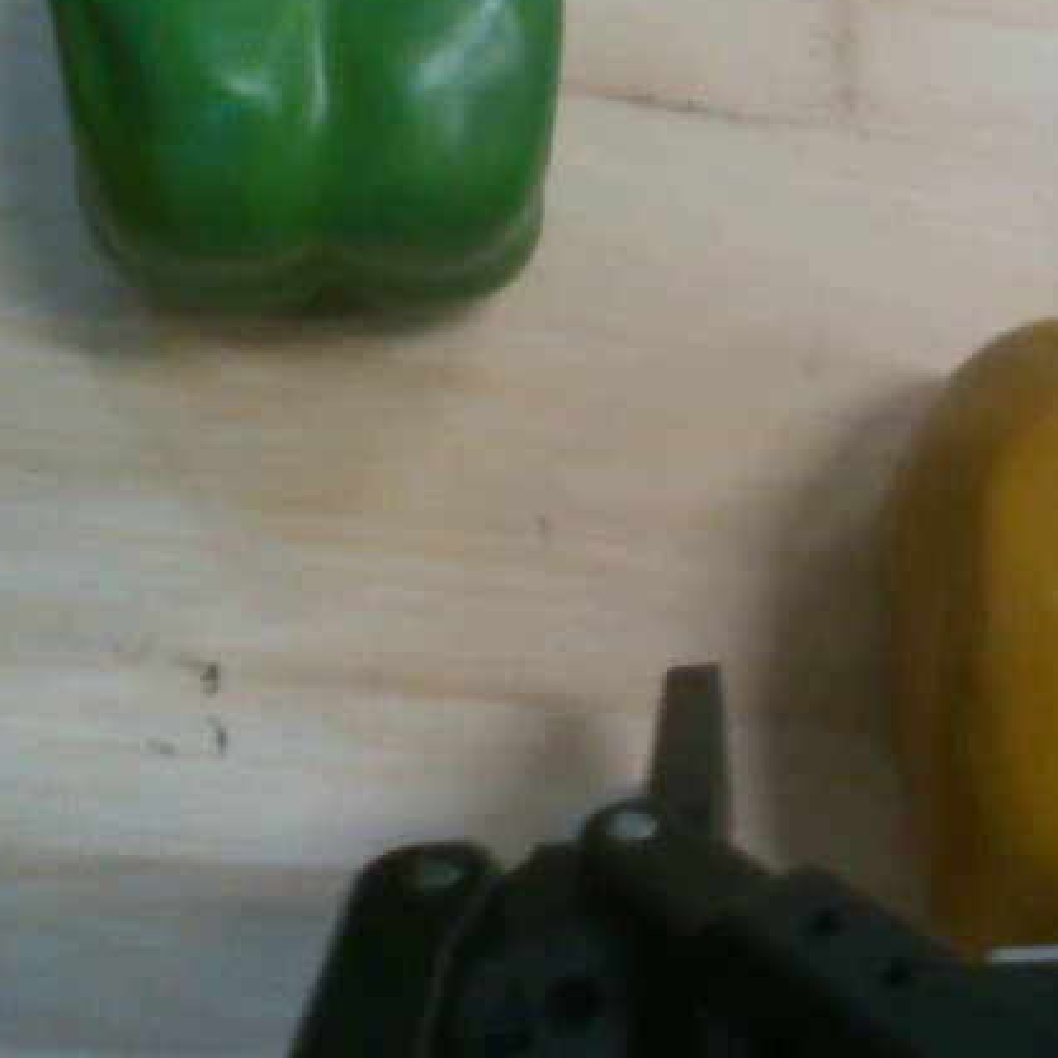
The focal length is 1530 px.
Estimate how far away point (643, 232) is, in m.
0.240
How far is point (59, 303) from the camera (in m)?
0.221
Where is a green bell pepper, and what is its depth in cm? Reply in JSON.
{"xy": [310, 29], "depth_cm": 18.2}
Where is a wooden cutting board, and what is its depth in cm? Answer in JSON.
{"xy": [300, 600], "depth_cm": 21.7}
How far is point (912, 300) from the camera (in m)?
0.246
